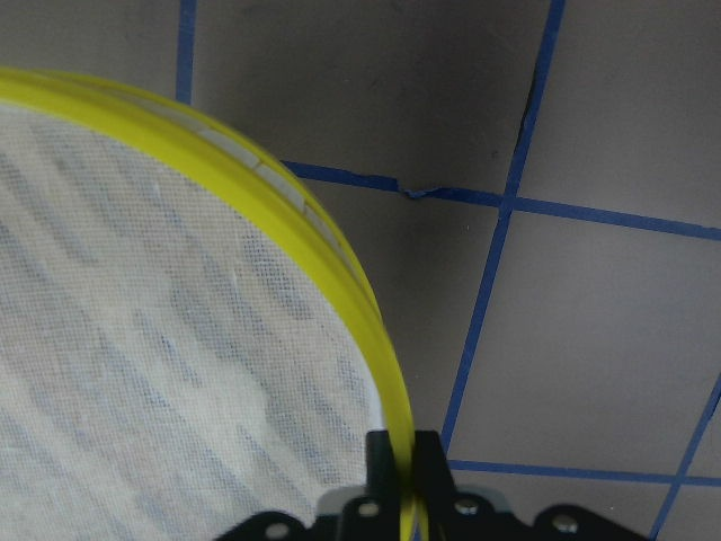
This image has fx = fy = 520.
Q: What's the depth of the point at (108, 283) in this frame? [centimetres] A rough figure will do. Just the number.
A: 16
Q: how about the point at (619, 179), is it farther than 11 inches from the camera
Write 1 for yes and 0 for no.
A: 1
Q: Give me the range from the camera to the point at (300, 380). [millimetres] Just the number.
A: 170
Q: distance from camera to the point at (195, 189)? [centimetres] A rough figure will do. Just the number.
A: 15
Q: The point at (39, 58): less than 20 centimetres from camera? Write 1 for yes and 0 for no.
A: 0
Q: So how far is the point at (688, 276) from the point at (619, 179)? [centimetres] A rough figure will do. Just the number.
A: 11
